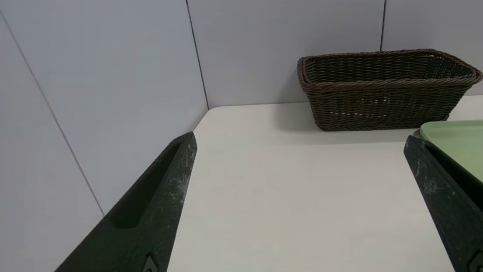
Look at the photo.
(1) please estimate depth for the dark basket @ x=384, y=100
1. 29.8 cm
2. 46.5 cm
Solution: 2
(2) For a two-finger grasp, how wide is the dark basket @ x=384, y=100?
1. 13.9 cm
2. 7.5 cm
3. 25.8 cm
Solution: 3
